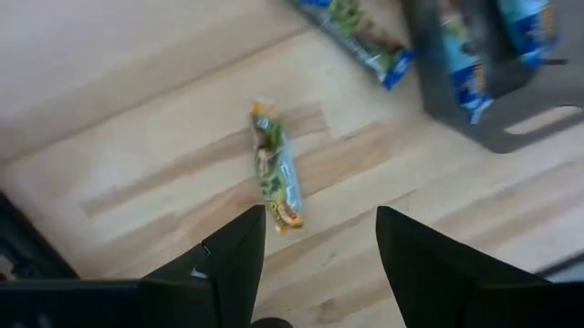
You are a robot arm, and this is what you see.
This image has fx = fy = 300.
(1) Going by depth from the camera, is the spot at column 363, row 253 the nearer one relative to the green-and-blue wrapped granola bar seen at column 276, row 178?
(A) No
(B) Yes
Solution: A
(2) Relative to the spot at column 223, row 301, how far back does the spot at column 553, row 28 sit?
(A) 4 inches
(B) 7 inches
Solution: B
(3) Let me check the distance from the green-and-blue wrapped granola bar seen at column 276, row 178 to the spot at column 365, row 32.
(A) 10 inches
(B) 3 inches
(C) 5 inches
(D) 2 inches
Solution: C
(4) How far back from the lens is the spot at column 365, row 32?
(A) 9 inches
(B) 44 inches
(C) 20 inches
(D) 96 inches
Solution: A
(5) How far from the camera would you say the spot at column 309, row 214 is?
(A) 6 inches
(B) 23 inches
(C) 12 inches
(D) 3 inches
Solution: C
